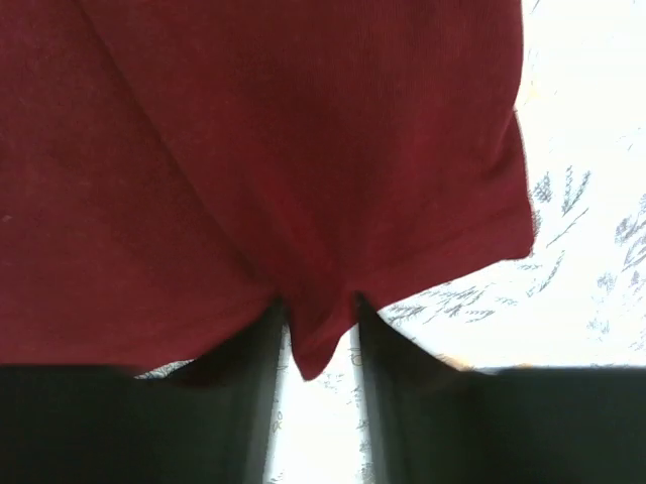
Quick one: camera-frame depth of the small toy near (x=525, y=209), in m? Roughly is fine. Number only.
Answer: Not visible.
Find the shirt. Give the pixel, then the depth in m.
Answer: (x=252, y=151), 0.13m
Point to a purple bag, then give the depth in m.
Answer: Not in the image.
